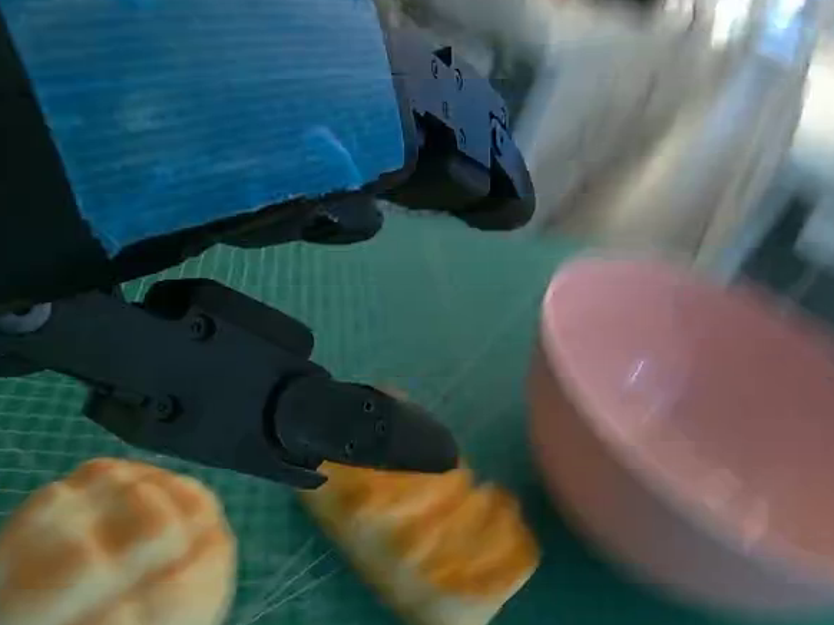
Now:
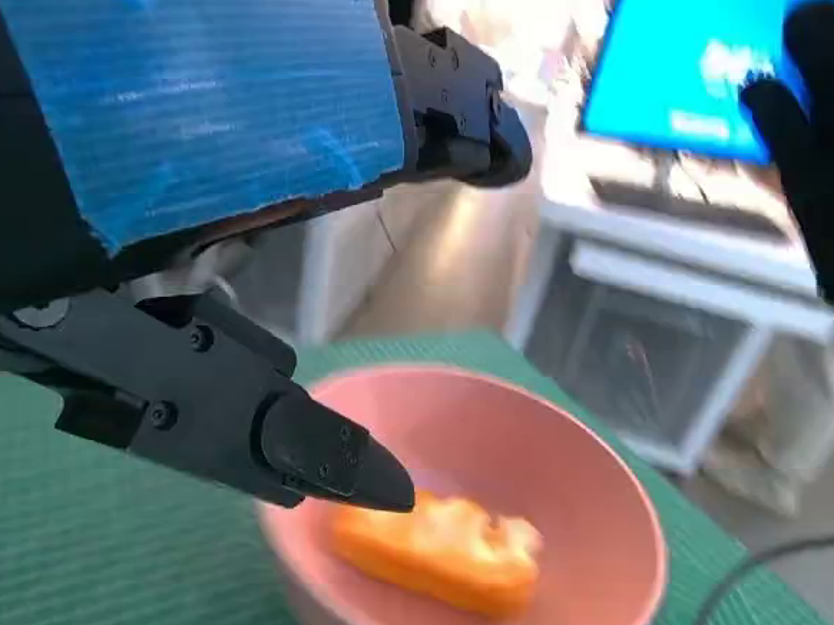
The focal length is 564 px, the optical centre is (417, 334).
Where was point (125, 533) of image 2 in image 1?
[338, 359]
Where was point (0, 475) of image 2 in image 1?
[244, 279]
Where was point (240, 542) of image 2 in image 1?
[433, 399]
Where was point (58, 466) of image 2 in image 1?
[288, 287]
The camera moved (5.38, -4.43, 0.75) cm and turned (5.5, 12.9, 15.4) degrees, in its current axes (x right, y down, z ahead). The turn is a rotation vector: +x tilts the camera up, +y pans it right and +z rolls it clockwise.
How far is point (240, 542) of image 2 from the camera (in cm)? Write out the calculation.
Same point in image 1: (433, 399)
Lens distortion: small
With the camera's turn undone = (433, 399) rotated by (-5.5, -12.9, -15.4) degrees = (330, 466)
Parallax in x = 330 − 240 = 90 px
Pixels from centre = 330 − 417 = -87 px
Depth = (focal length × move right − pixels from centre × move ahead) ÷ parallax = (564 × 5.38 − (-87) × 0.75) ÷ 90 = (3034.32 − (-65.25)) ÷ 90 = 3099.57 ÷ 90 = 34.4 cm
